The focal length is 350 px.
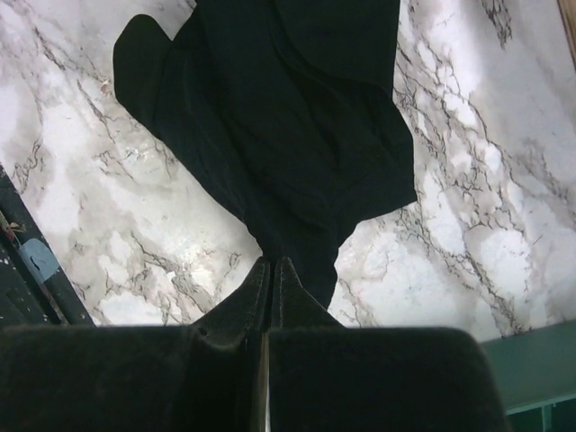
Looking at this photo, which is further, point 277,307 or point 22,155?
point 22,155

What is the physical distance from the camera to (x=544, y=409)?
0.329 m

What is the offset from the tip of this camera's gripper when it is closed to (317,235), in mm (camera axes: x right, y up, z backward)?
(27, 6, -124)

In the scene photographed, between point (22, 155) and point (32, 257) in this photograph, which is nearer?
point (22, 155)

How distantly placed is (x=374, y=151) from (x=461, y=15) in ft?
0.390

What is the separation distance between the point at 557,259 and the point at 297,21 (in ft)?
0.958

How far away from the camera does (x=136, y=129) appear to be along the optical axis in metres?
0.254

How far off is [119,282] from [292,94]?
194 mm

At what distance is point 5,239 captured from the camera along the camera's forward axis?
267mm

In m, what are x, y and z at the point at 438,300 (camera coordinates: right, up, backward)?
(0.127, -0.071, -0.302)

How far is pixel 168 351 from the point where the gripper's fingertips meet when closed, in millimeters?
116

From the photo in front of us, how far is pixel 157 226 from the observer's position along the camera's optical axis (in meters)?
0.268

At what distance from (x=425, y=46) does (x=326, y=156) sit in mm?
110

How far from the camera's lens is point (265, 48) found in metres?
0.238

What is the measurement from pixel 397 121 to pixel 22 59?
0.876ft

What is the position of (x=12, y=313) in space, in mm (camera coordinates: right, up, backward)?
(-217, -75, -273)

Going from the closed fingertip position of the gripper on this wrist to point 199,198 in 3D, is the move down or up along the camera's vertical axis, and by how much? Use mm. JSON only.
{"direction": "up", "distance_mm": 34}

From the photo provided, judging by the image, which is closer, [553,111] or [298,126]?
[298,126]

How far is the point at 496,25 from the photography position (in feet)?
0.858

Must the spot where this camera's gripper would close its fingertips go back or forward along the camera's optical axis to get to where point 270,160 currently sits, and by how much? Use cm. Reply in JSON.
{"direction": "forward", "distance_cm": 11.0}

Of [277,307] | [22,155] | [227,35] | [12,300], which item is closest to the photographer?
[277,307]

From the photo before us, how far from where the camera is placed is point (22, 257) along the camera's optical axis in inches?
10.79

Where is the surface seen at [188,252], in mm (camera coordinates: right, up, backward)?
(-79, -27, -274)

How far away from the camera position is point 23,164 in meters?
0.251

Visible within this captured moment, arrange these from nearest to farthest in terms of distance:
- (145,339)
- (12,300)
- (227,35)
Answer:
(145,339) < (227,35) < (12,300)

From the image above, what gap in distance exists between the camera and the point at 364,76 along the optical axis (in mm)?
248

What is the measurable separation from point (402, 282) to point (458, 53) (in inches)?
7.22
